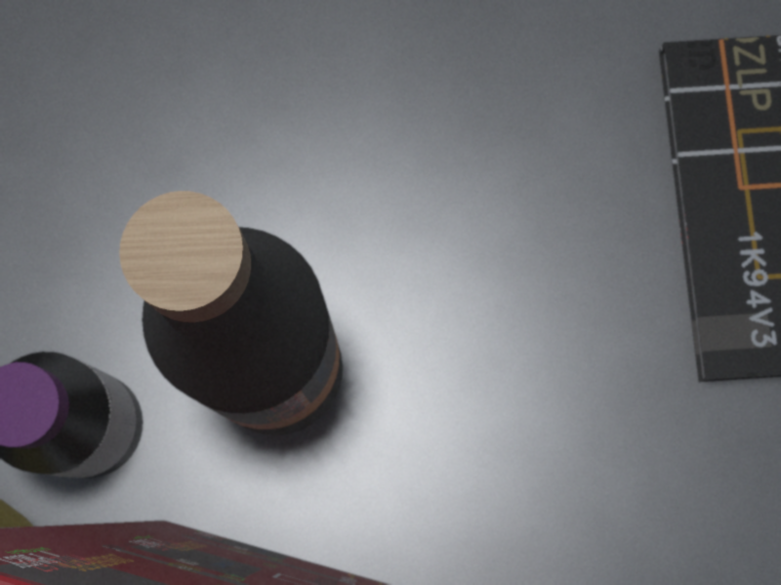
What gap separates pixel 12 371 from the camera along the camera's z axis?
0.396 m

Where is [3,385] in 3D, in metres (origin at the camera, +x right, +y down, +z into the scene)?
(-0.138, 0.033, 0.395)

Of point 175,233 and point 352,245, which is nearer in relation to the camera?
point 175,233

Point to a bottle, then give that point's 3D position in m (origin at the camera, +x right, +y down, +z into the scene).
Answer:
[65, 417], at (-0.119, 0.046, 0.405)

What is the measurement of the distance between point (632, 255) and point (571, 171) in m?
0.048

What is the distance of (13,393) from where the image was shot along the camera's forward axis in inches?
15.53

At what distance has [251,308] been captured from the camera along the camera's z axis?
0.304 m

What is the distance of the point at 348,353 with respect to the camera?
498 millimetres

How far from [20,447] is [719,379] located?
297mm

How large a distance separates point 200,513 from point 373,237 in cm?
14.5

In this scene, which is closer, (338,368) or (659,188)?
(338,368)

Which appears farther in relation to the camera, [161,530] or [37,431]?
[161,530]

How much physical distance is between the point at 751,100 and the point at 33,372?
1.101 ft

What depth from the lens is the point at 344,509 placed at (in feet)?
1.591

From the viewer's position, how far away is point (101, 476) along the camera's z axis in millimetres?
486

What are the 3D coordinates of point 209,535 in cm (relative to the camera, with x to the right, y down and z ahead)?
(-7.6, 10.2, 46.4)

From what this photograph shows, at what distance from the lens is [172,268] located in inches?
10.60

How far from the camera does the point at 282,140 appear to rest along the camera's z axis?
0.517m
